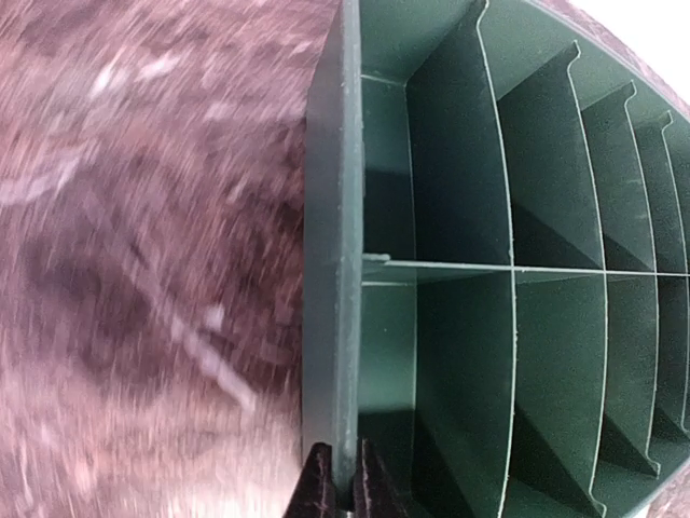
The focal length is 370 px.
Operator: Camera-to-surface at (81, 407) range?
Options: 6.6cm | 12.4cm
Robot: 12.4cm
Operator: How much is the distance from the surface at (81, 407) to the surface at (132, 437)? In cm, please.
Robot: 2.6cm
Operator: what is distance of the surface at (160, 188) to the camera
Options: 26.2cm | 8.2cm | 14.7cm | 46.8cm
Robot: 14.7cm
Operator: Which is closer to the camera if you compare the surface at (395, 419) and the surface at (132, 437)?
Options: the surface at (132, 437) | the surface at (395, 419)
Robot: the surface at (132, 437)
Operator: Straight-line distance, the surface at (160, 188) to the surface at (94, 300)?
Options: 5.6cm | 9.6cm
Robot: 5.6cm
